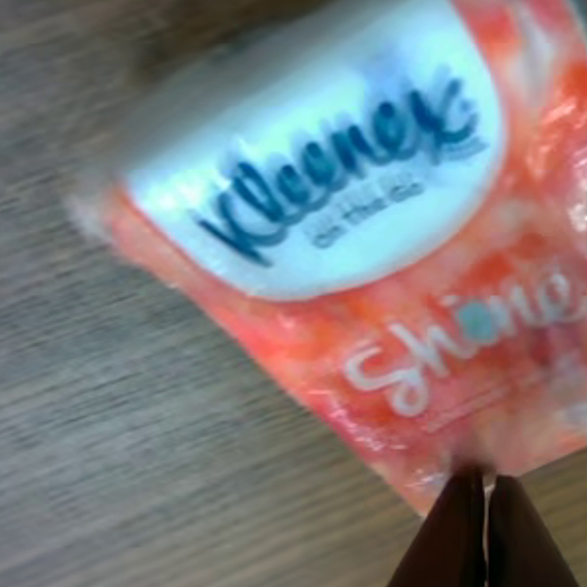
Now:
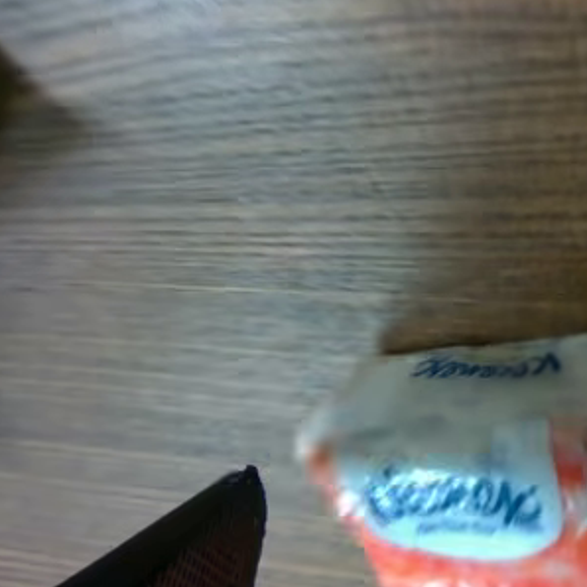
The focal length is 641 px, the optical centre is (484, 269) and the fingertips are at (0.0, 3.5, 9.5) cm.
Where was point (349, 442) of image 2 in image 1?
[163, 138]
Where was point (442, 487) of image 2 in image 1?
[325, 141]
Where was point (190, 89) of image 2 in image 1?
out of view
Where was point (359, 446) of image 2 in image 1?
[182, 132]
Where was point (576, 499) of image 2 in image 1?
[514, 68]
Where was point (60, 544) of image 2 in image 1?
out of view
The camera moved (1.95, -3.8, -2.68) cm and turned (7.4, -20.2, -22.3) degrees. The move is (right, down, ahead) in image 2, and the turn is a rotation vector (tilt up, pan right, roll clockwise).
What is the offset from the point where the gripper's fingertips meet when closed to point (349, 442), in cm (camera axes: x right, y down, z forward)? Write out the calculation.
In image 1: (163, 138)
Lens distortion: small
With the camera's turn undone = (163, 138) rotated by (-7.4, 20.2, 22.3) degrees = (460, 171)
Parallax in y = 171 - 442 = -271 px
Pixels from centre = 171 - 269 = -98 px
Depth = (focal length × move down - pixels from centre × move ahead) / parallax = (641 × (-3.8) - (-98) × (-2.68)) / (-271) = (-2435.8 - 262.64) / (-271) = -2698.44 / (-271) = 10.0 cm
Right of the camera = (x - centre x) × depth / focal length = (349 - 484) × 10.0 / 641 = -2.1 cm
Down from the camera = (y - centre y) × depth / focal length = (442 - 269) × 10.0 / 641 = 2.7 cm
Offset = (right, down, depth) - fingertips = (-2.1, 2.7, 10.0) - (0.0, 3.5, 9.5) = (-2.1, -0.8, 0.5) cm
Between the fingers? maybe
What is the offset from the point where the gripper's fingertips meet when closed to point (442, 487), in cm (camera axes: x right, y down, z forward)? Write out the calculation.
In image 1: (325, 141)
Lens distortion: small
With the camera's turn undone = (325, 141) rotated by (-7.4, 20.2, 22.3) degrees = (593, 219)
Parallax in y = 219 - 487 = -268 px
Pixels from centre = 219 - 269 = -50 px
Depth = (focal length × move down - pixels from centre × move ahead) / parallax = (641 × (-3.8) - (-50) × (-2.68)) / (-268) = (-2435.8 - 134) / (-268) = -2569.8 / (-268) = 9.6 cm
Right of the camera = (x - centre x) × depth / focal length = (442 - 484) × 9.6 / 641 = -0.6 cm
Down from the camera = (y - centre y) × depth / focal length = (487 - 269) × 9.6 / 641 = 3.3 cm
Offset = (right, down, depth) - fingertips = (-0.6, 3.3, 9.6) - (0.0, 3.5, 9.5) = (-0.6, -0.2, 0.1) cm
Between the fingers? yes
